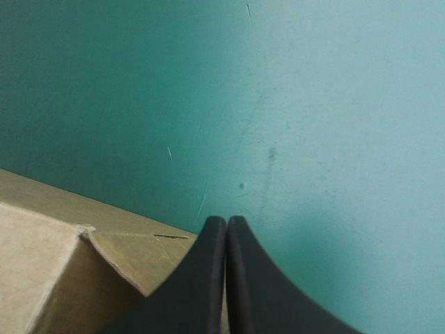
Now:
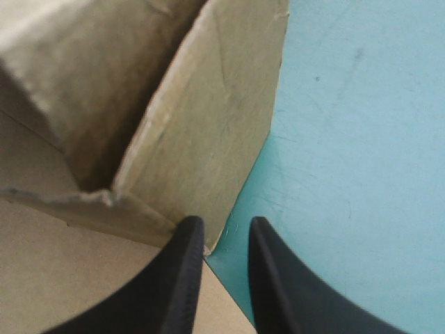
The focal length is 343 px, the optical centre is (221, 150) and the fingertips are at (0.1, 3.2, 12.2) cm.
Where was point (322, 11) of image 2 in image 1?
[232, 119]
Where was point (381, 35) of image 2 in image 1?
[287, 131]
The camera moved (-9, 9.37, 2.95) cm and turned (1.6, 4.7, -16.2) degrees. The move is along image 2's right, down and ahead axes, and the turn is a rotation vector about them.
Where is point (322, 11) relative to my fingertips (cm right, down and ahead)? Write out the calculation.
Same point in image 1: (232, 119)
Lens distortion: small
With the camera's turn undone = (232, 119) rotated by (-1.6, -4.7, 16.2) degrees = (211, 129)
Shift in y = 129 - 11 = 118 px
Pixels from centre = 129 - 150 = -21 px
Depth = (focal length · move down - pixels from centre · move ahead) / shift = (343 · 9.37 - (-21) · 2.95) / 118 = (3213.91 - (-61.95)) / 118 = 3275.86 / 118 = 27.8 cm
Right of the camera = (x - centre x) · depth / focal length = (322 - 221) · 27.8 / 343 = 8.2 cm
Down from the camera = (y - centre y) · depth / focal length = (11 - 150) · 27.8 / 343 = -11.3 cm
From the fingertips = (right, down, depth) - fingertips = (8.2, -11.3, 27.8) - (0.1, 3.2, 12.2) = (8.1, -14.5, 15.6) cm
Would closing now pinch that exact spot? no
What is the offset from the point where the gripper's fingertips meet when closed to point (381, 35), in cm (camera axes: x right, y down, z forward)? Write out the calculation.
Same point in image 1: (287, 131)
Lens distortion: small
With the camera's turn undone = (287, 131) rotated by (-1.6, -4.7, 16.2) degrees = (260, 156)
Shift in x = 260 - 381 = -121 px
Pixels from centre = 260 - 221 = 39 px
Depth = (focal length · move right - pixels from centre · move ahead) / shift = (343 · (-9) - 39 · 2.95) / (-121) = (-3087 - 115.05) / (-121) = -3202.05 / (-121) = 26.5 cm
Right of the camera = (x - centre x) · depth / focal length = (381 - 221) · 26.5 / 343 = 12.4 cm
Down from the camera = (y - centre y) · depth / focal length = (35 - 150) · 26.5 / 343 = -8.9 cm
From the fingertips = (right, down, depth) - fingertips = (12.4, -8.9, 26.5) - (0.1, 3.2, 12.2) = (12.3, -12.1, 14.3) cm
Would closing now pinch that exact spot? no
